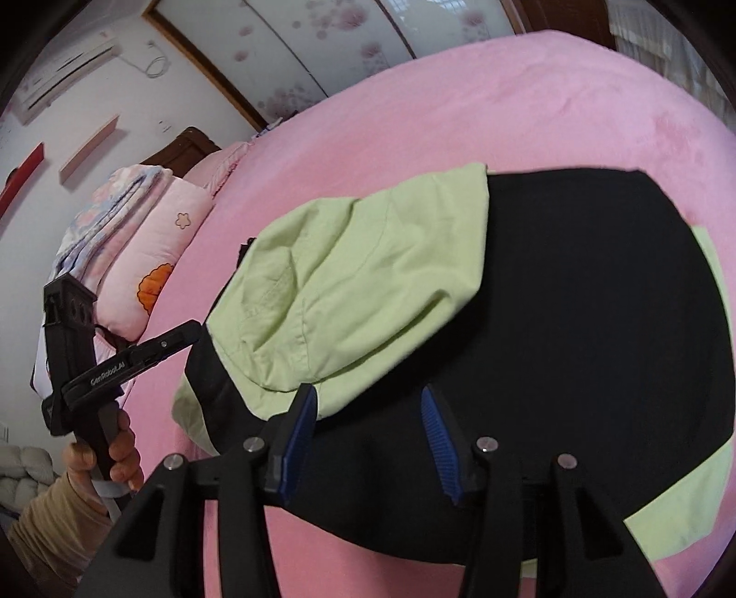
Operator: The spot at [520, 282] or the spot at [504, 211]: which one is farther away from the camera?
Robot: spot at [504, 211]
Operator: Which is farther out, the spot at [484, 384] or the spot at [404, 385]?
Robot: spot at [404, 385]
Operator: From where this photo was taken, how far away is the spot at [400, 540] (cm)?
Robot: 12.0
